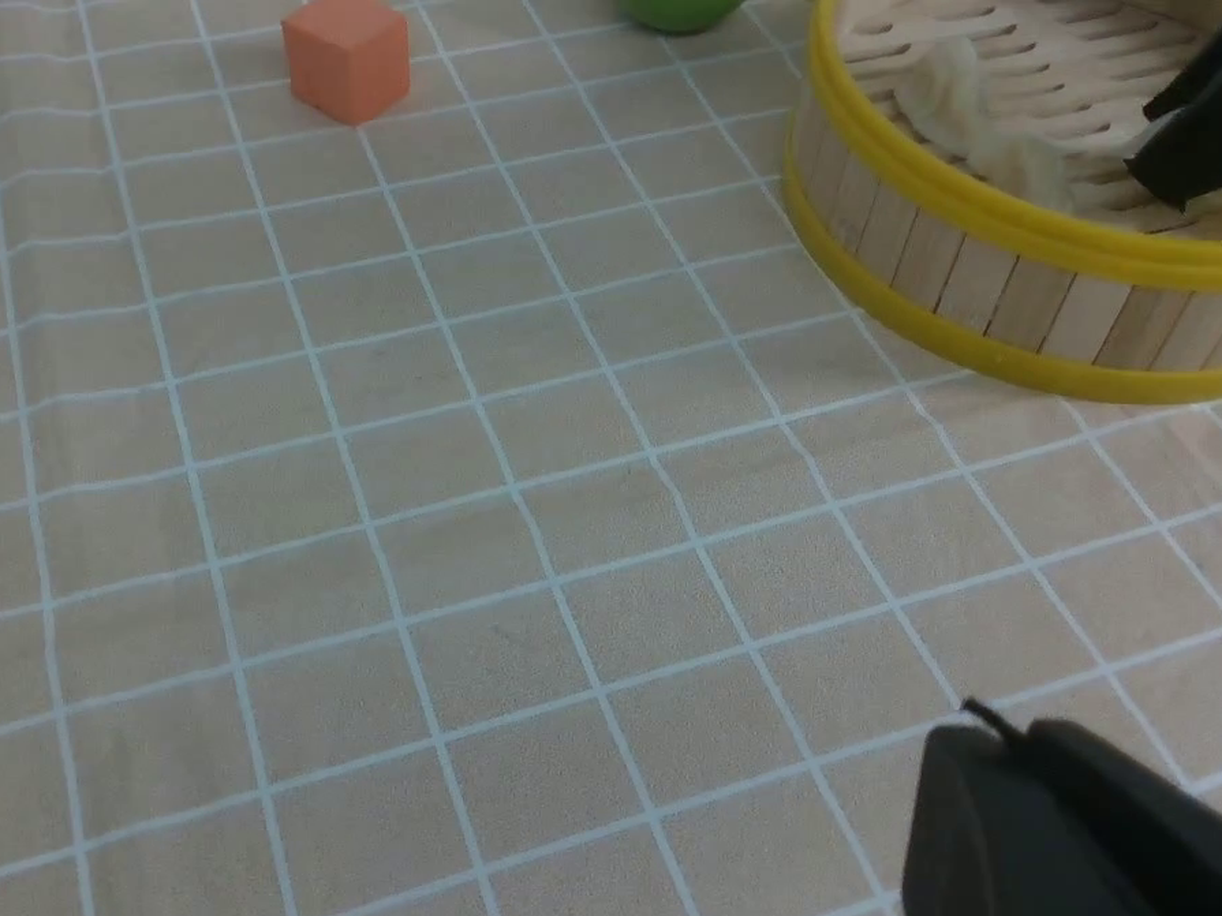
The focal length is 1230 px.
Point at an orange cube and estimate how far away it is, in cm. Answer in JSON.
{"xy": [329, 66], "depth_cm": 48.8}
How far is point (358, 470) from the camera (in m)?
0.393
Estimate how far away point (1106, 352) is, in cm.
40.5
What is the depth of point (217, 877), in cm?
31.0
